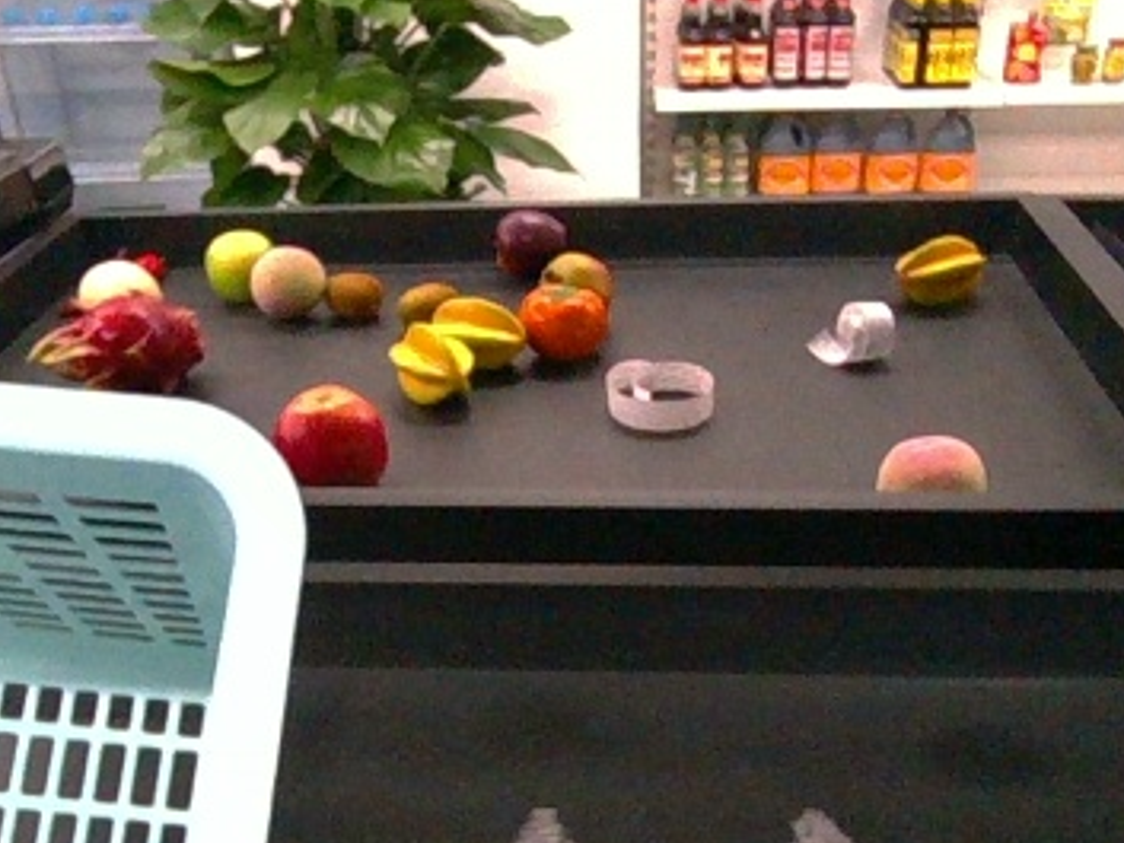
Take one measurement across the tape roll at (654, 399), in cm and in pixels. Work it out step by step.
Real size ≈ 9.0 cm
Opposite edges: (609, 396), (711, 396)
Apparent size = 711 - 609 = 102 px
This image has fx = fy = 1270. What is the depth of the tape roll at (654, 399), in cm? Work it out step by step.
Depth = focal length * real size / apparent size = 1270 * 9.0 / 102 = 112.1 cm
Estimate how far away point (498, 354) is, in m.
1.200
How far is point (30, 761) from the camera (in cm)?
49.2
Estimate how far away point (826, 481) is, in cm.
102.6
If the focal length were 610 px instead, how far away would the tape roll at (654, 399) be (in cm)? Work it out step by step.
Depth = focal length * real size / apparent size = 610 * 9.0 / 102 = 53.8 cm
